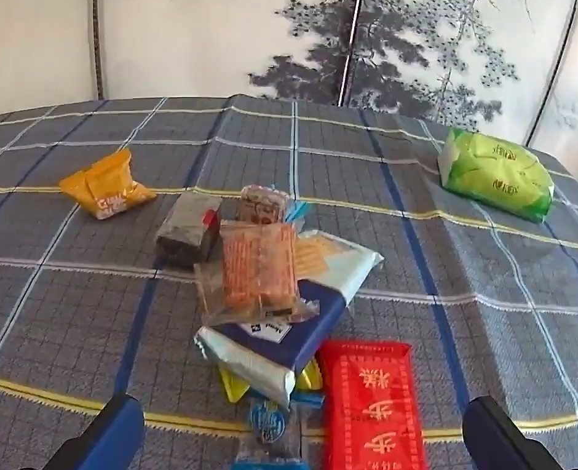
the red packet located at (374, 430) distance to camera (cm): 18
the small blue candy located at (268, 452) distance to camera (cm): 16
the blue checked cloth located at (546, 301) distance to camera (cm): 29
